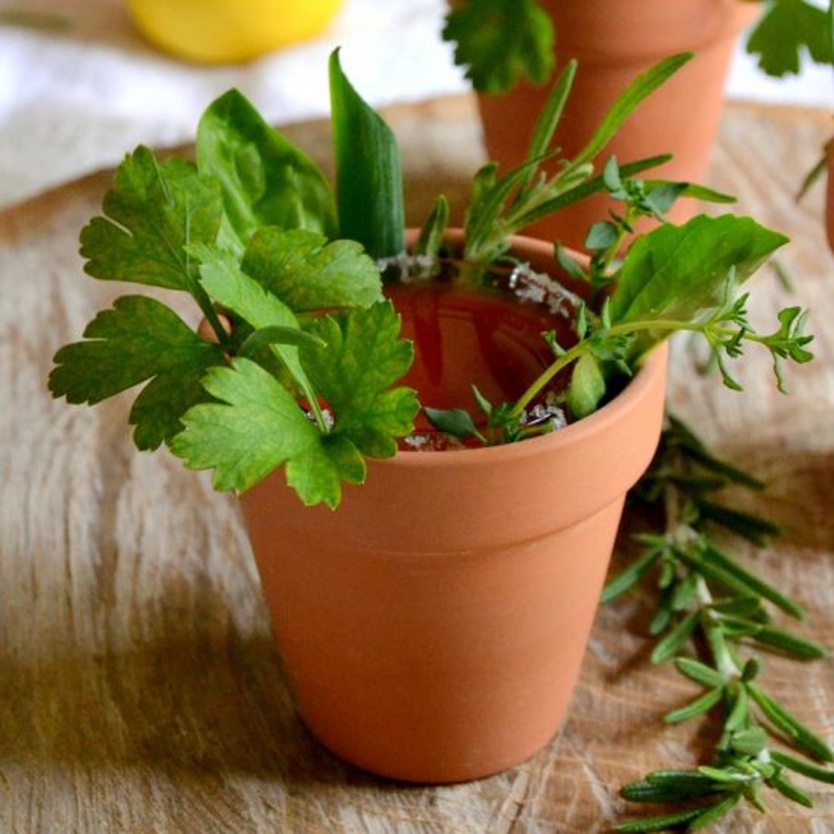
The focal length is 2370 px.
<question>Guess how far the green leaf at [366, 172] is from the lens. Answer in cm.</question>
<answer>About 44.5 cm.</answer>
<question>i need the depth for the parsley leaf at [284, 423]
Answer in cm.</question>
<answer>About 38.4 cm.</answer>
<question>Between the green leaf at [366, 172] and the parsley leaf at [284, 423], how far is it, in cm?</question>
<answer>About 7.8 cm.</answer>
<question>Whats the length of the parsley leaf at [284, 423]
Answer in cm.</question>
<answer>About 4.0 cm.</answer>
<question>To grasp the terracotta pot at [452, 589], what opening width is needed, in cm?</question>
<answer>About 8.7 cm.</answer>
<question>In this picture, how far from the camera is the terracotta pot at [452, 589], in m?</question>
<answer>About 0.412 m.</answer>
